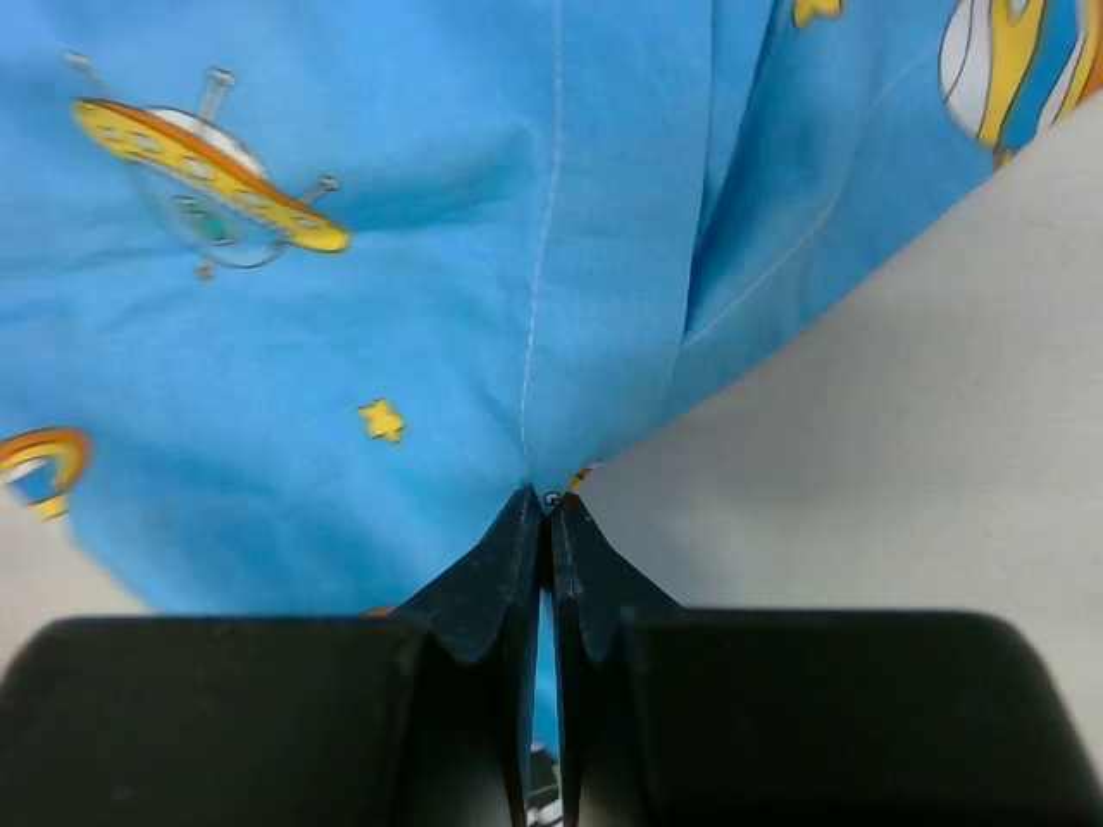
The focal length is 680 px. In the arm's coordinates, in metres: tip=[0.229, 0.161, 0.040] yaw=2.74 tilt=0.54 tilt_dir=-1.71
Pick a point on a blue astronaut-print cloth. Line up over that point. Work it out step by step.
Blue astronaut-print cloth: at (357, 267)
Where the gripper would land: (558, 471)
Error right in the picture ≈ -0.049 m
Error up in the picture ≈ 0.047 m
Picture right, in the arm's axes = (cos(yaw), sin(yaw)) = (cos(2.74), sin(2.74)) = (-0.920, 0.391)
Picture up, in the arm's axes = (-sin(yaw), cos(yaw)) = (-0.391, -0.920)
Move = error right × picture right + error up × picture up = -0.049 × (-0.920, 0.391) + 0.047 × (-0.391, -0.920) = (0.027, -0.062) m
New position = tip + move = (0.229, 0.161) + (0.027, -0.062) = (0.256, 0.099) m
Length of the move = √(0.027² + (-0.062)²) = 0.068 m
Lined up to begin with (within 0.02 m)? 0.068 ≥ 0.02, so no
